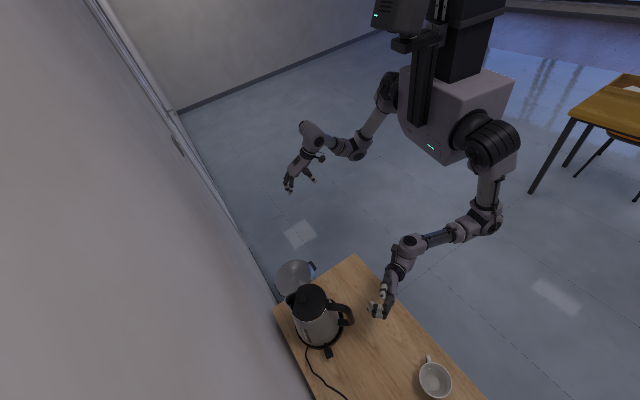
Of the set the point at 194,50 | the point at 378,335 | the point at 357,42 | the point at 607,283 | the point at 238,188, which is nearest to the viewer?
the point at 378,335

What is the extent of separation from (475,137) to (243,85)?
4733 millimetres

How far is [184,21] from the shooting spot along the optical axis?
3.74 meters

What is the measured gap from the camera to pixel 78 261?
17.8cm

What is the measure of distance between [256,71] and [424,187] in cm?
374.4

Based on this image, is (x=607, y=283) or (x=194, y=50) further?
(x=194, y=50)

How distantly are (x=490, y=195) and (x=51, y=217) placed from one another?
94.0 centimetres

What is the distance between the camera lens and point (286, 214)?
8.067 ft

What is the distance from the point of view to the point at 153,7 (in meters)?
3.49

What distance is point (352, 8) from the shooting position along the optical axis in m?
4.93

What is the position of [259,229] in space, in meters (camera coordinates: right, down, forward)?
(-0.551, 0.269, 2.389)

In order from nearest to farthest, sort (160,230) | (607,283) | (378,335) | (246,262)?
(160,230) < (378,335) < (246,262) < (607,283)

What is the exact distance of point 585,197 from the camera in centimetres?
205.6

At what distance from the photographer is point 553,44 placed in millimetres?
3870

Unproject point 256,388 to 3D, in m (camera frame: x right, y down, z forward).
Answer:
(-0.092, 0.274, 0.381)

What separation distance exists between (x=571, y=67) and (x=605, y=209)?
8.239 ft

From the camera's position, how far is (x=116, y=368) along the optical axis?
0.516 ft

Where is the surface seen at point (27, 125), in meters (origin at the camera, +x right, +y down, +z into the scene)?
(-0.233, -0.059, 0.209)

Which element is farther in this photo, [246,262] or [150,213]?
[246,262]

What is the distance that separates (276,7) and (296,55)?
80.0 centimetres

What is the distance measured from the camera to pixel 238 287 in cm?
70.4

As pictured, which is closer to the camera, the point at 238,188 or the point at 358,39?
the point at 238,188

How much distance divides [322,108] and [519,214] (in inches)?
104.90
